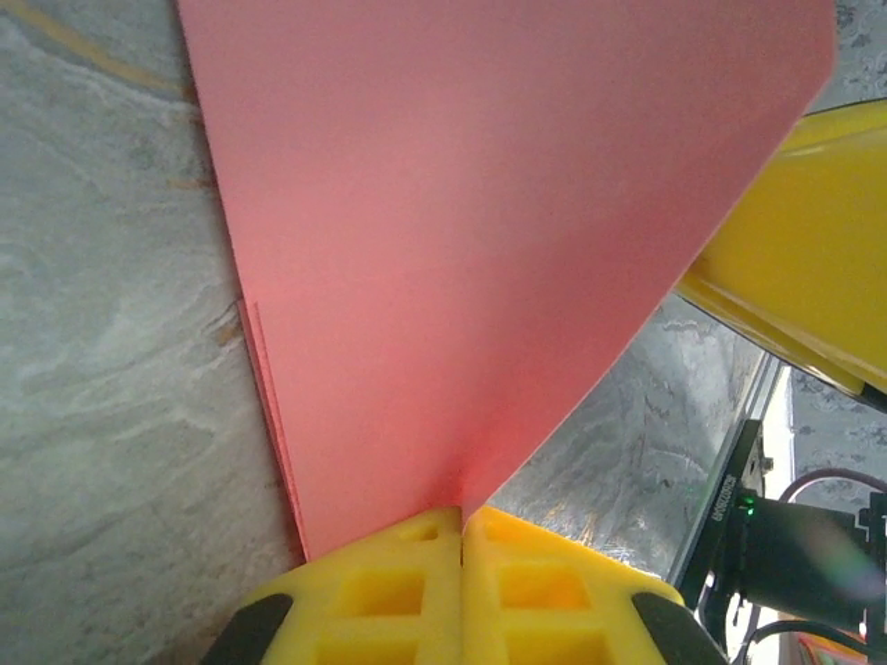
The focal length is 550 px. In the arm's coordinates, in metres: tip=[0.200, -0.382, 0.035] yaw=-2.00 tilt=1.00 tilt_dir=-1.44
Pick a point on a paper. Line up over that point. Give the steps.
Paper: pixel (485, 250)
Going straight down, the gripper lands at: (403, 523)
Error right in the picture: about 0.016 m
Error up in the picture: about 0.051 m
Picture right, in the arm's axes = (cos(yaw), sin(yaw)) = (cos(-2.00), sin(-2.00)) = (-0.416, -0.909)
Picture up, in the arm's axes = (-sin(yaw), cos(yaw)) = (0.909, -0.416)
Move = error right * picture right + error up * picture up = 0.016 * (-0.416, -0.909) + 0.051 * (0.909, -0.416) = (0.040, -0.036) m
Target = tip + move = (0.200, -0.382) + (0.040, -0.036) = (0.240, -0.418) m
Distance to move = sqrt(0.040^2 + (-0.036)^2) = 0.054 m
Lined up before moving (within 0.02 m)? 0.054 >= 0.02, so no
